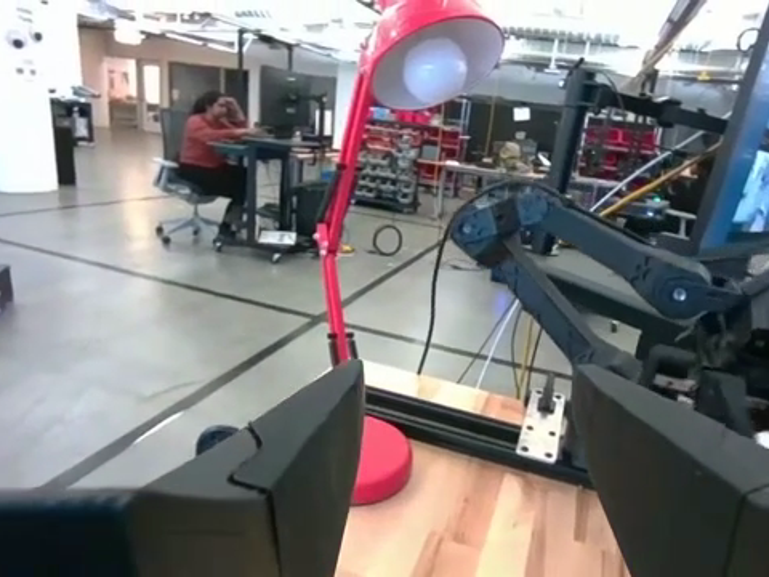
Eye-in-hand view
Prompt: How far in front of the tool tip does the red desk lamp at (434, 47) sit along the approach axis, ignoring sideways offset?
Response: 38.2 cm

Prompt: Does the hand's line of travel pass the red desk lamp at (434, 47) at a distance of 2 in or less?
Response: No

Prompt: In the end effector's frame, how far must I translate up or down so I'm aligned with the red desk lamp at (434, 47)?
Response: 10.1 cm up

